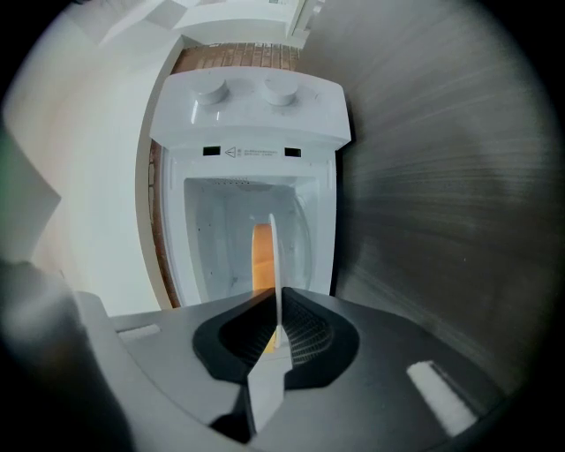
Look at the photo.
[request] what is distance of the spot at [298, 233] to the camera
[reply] 0.268 m
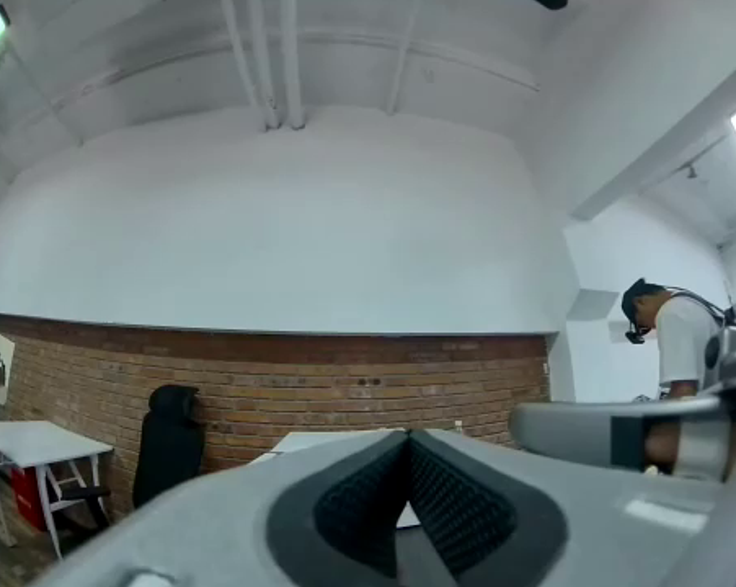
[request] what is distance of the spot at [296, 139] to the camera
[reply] 1.522 m
